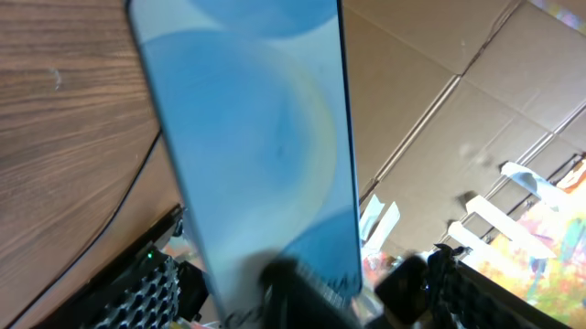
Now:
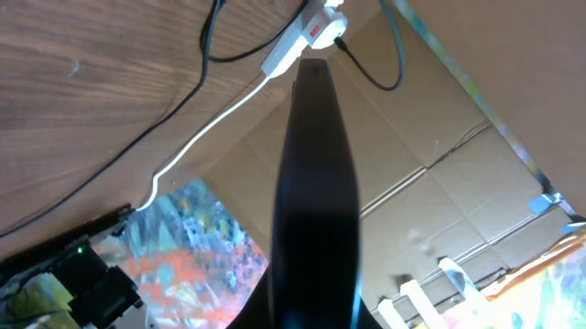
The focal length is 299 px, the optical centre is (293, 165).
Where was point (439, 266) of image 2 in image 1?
[503, 173]
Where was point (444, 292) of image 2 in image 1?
[515, 198]
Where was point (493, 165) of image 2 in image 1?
[538, 46]
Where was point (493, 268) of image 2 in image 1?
[565, 157]
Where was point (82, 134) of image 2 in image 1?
[101, 146]
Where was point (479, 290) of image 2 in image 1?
[554, 184]
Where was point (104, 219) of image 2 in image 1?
[161, 223]
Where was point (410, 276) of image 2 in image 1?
[473, 192]
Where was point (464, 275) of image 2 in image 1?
[533, 174]
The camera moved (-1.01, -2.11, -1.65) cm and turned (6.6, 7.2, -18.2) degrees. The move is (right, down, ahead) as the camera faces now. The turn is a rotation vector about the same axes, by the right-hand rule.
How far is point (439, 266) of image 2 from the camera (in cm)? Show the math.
In image 1: (503, 173)
Lens distortion: small
With the camera's turn undone = (503, 173) rotated by (-6.6, -7.2, 18.2) degrees = (438, 262)
Shift in y = 262 - 266 = -4 px, too small to triangulate
Estimated depth ≈ 94.5 cm
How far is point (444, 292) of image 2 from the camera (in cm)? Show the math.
In image 1: (515, 198)
Lens distortion: small
With the camera's turn undone = (515, 198) rotated by (-6.6, -7.2, 18.2) degrees = (443, 288)
Shift in y = 288 - 292 = -4 px, too small to triangulate
Estimated depth ≈ 96.0 cm
